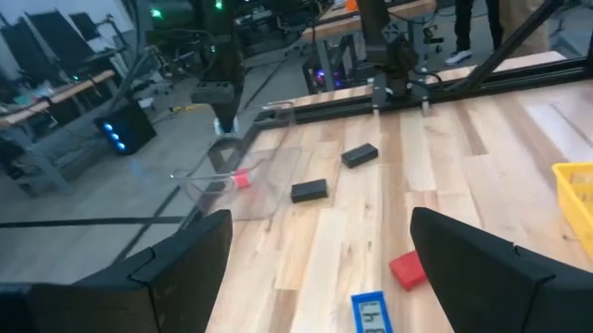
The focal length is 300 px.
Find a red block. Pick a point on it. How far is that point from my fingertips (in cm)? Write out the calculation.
Where the fingertips would meet: pixel (326, 221), depth ≈ 11.0 cm
Red block: pixel (406, 268), depth ≈ 34.0 cm
Ahead = object depth - fingertip depth = 34.0 - 11.0 = 23.0 cm
Right of the fingertips ≈ 11.2 cm
Down from the fingertips ≈ 9.4 cm
Distance = √(ahead² + right² + down²) = √(23.0² + 11.2² + 9.4²) = 27.3 cm
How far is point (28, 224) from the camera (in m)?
2.829
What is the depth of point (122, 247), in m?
2.100
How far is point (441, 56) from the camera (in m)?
3.075
